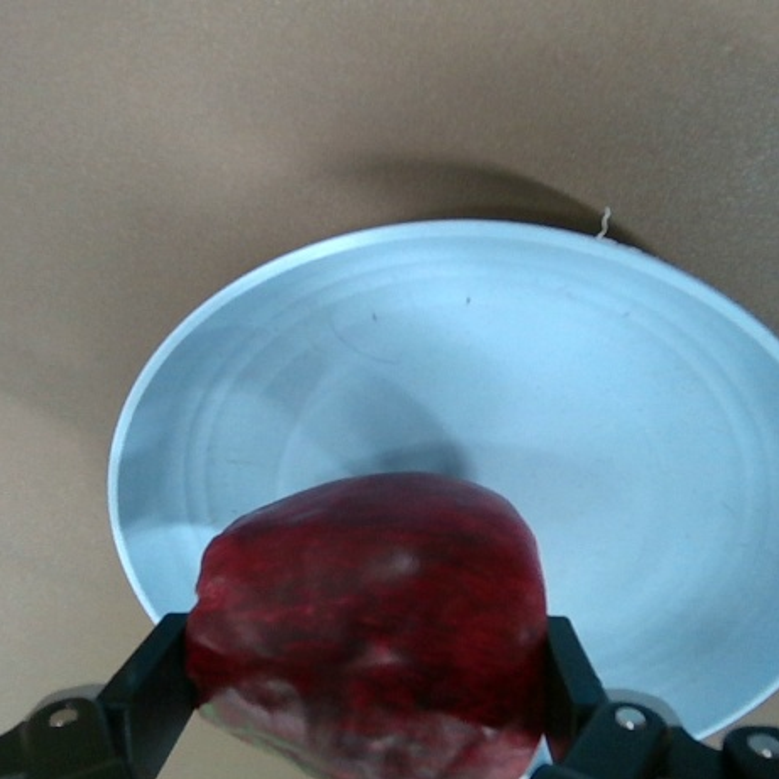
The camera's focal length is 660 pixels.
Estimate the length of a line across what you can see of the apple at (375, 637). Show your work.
True size ≈ 7.6 cm
Endpoints: (186, 637), (544, 637)
Size in the image = 544 - 186 = 358 px
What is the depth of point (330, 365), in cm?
17.6
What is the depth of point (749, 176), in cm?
14.3
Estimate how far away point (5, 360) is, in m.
0.19
